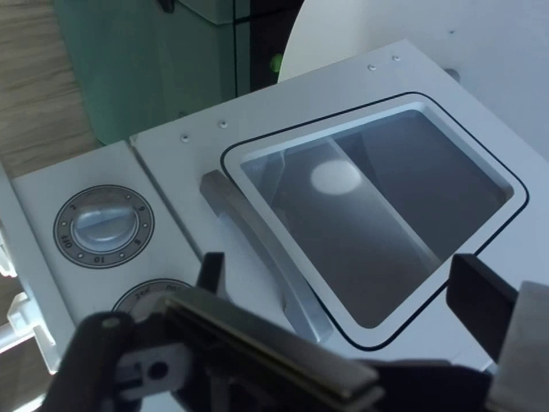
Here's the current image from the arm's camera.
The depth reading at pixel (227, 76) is 1.674 meters.
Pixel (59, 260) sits 0.240 meters from the camera.
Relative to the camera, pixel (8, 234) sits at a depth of 0.241 meters.
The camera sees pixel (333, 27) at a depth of 0.583 meters.
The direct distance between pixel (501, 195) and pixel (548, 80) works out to 0.139 meters.
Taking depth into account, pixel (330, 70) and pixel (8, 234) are 0.283 meters apart.
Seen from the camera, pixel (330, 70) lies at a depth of 0.378 meters.
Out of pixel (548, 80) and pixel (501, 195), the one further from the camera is pixel (548, 80).
